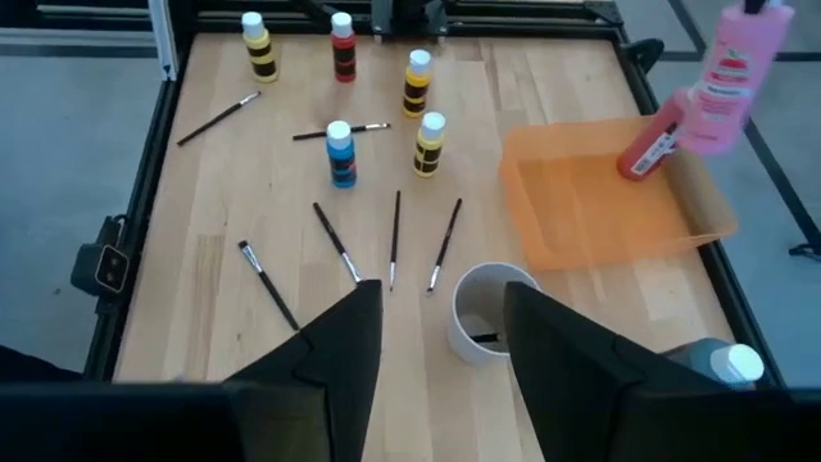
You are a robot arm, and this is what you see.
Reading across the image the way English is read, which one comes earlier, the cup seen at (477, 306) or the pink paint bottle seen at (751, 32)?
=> the cup
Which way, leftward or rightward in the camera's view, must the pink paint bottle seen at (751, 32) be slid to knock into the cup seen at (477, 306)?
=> leftward
